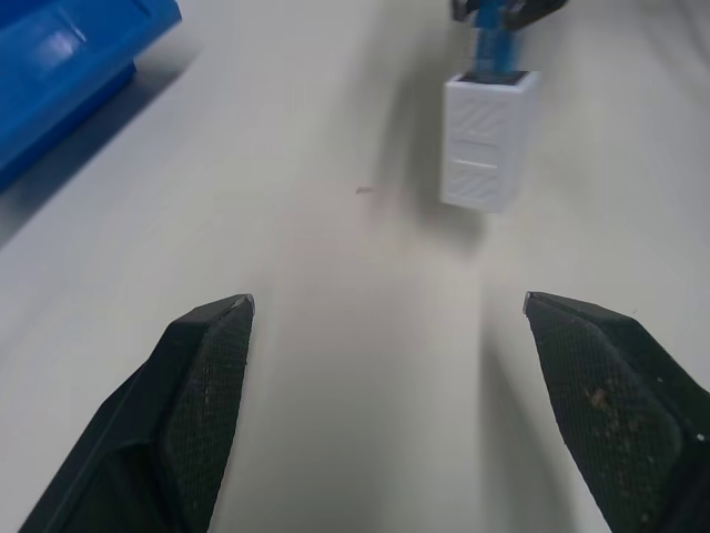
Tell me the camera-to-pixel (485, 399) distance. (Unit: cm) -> 12.7 cm.
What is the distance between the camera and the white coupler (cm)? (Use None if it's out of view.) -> 12.7 cm.
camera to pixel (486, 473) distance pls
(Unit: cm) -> 11.6 cm.
